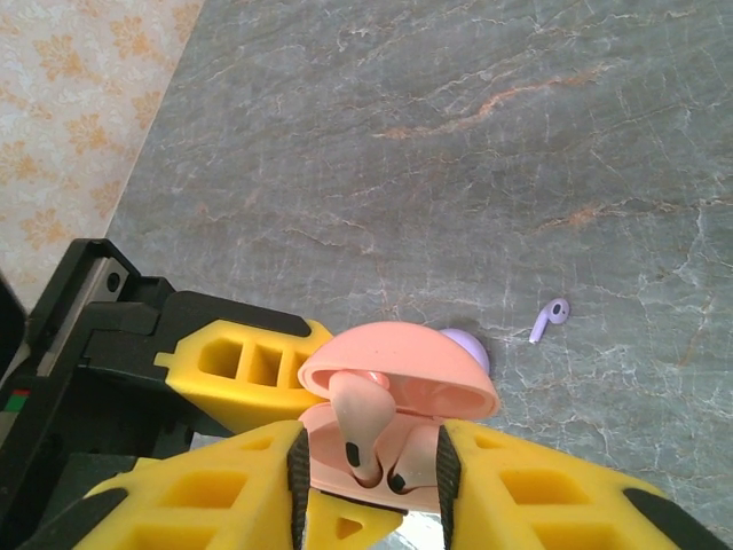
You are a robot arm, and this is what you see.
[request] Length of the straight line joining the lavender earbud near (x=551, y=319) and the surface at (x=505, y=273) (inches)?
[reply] 1.8
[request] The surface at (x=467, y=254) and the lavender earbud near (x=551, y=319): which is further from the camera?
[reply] surface at (x=467, y=254)
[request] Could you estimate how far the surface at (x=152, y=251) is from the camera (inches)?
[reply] 20.3
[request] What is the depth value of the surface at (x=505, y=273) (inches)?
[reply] 11.8
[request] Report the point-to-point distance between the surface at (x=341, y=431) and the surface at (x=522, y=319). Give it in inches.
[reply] 8.2
